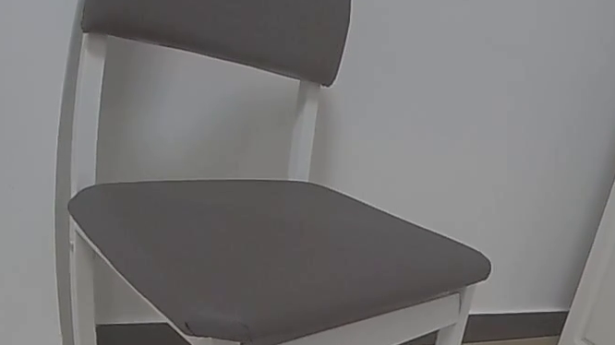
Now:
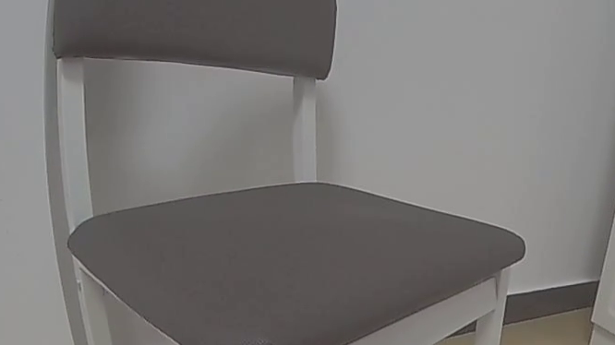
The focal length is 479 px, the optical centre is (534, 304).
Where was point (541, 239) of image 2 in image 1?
[513, 264]
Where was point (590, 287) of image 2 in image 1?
[559, 316]
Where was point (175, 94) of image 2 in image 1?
[187, 79]
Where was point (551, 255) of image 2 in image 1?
[523, 282]
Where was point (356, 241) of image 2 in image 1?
[334, 243]
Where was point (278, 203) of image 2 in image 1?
[268, 197]
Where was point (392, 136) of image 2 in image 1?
[387, 148]
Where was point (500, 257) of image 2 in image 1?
[466, 274]
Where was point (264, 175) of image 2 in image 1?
[260, 168]
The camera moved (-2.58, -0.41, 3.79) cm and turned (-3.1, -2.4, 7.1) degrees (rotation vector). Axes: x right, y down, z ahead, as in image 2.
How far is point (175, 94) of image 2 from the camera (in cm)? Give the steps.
In image 1: (187, 79)
Lens distortion: too large to triangulate
Estimated depth ~ 62.1 cm
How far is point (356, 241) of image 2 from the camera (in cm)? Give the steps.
In image 1: (334, 243)
Lens distortion: too large to triangulate
Estimated depth ~ 43.1 cm
